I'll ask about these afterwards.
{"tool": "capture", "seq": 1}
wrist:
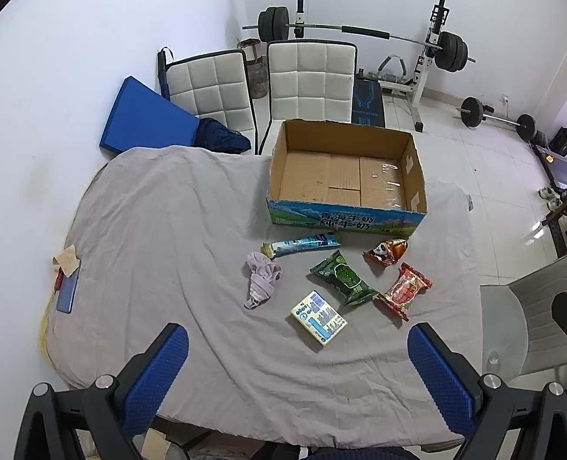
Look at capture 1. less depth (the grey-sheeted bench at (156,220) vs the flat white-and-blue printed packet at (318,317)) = The flat white-and-blue printed packet
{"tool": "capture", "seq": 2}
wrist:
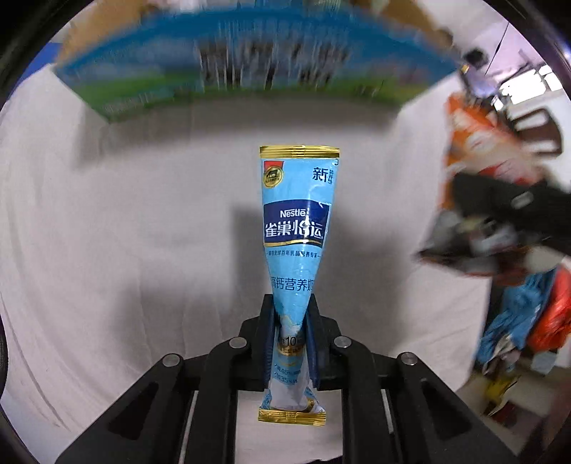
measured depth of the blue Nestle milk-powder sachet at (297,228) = 4 inches
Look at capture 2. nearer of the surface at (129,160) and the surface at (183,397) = The surface at (183,397)
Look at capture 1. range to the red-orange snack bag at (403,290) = 20 inches
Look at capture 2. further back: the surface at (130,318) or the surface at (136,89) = The surface at (130,318)
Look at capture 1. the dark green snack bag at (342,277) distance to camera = 20 inches
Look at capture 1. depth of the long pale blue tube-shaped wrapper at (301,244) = 22 inches
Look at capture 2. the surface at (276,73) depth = 5 inches
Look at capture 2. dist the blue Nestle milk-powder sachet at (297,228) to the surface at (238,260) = 4 inches
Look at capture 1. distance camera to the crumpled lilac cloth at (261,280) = 21 inches
